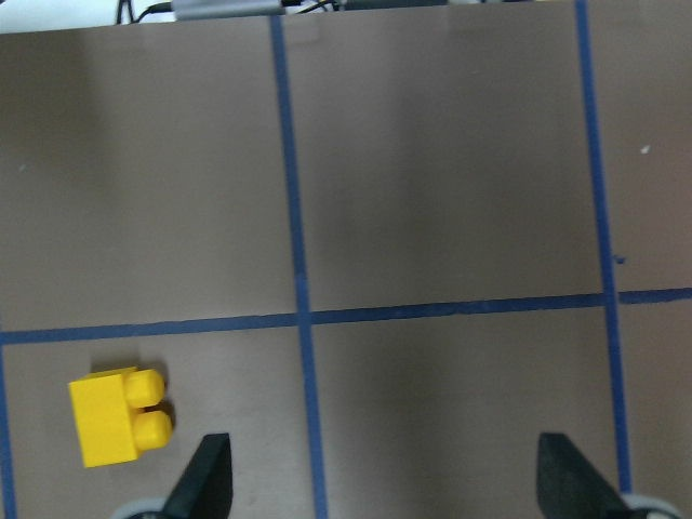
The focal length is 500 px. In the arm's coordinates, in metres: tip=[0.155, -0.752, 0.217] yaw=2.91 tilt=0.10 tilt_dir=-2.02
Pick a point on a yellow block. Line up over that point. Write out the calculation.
Yellow block: pixel (116, 429)
Going straight down, the gripper lands at: (359, 334)
Gap right in the picture ≈ -0.173 m
Gap up in the picture ≈ -0.061 m
Picture right, in the arm's axes = (cos(yaw), sin(yaw)) = (cos(2.91), sin(2.91)) = (-0.973, 0.230)
Picture up, in the arm's axes = (-sin(yaw), cos(yaw)) = (-0.230, -0.973)
Move = gap right · picture right + gap up · picture up = -0.173 · (-0.973, 0.230) + (-0.061) · (-0.230, -0.973) = (0.182, 0.020) m
Goal = tip + move = (0.155, -0.752) + (0.182, 0.020) = (0.337, -0.732) m
Distance to move = √(0.182² + 0.020²) = 0.183 m
Already lined up (within 0.02 m)? 0.183 ≥ 0.02, so no
